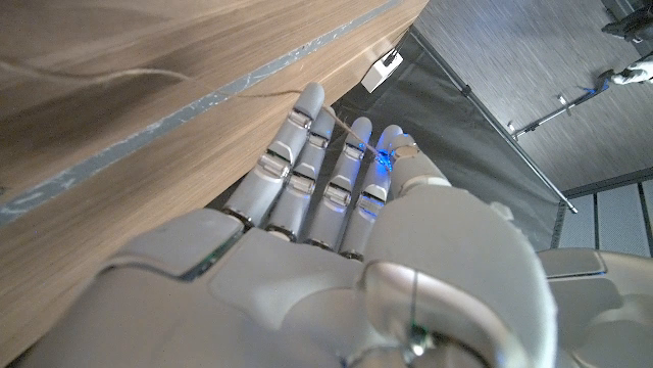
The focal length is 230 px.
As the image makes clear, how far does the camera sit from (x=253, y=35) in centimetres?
18.4

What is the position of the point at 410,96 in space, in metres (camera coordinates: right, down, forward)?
(0.272, -0.298, 0.767)

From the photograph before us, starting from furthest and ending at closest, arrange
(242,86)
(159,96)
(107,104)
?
(242,86), (159,96), (107,104)

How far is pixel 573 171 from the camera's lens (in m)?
1.69

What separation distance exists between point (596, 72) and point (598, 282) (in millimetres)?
1964

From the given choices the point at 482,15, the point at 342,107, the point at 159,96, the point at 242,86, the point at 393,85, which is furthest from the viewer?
the point at 482,15

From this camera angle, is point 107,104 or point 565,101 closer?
point 107,104

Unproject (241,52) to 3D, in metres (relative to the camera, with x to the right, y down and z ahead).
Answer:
(-0.074, -0.107, 0.188)

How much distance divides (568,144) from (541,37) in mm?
727

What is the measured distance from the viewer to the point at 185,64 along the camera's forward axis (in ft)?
0.51

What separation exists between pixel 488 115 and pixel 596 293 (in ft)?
2.83

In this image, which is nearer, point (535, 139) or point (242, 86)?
point (242, 86)

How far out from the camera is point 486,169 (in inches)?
30.73

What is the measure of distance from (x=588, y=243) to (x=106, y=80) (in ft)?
7.40

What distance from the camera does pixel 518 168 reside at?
0.84 meters

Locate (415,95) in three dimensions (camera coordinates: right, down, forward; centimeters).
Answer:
(29.2, -30.4, 77.4)

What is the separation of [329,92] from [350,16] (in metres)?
0.21

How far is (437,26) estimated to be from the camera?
1.68 meters

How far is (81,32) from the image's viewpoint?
9.9cm

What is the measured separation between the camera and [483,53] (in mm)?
1610

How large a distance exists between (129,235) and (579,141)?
239.0 cm

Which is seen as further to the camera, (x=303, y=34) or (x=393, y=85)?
(x=393, y=85)

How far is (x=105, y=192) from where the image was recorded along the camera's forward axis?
0.608ft
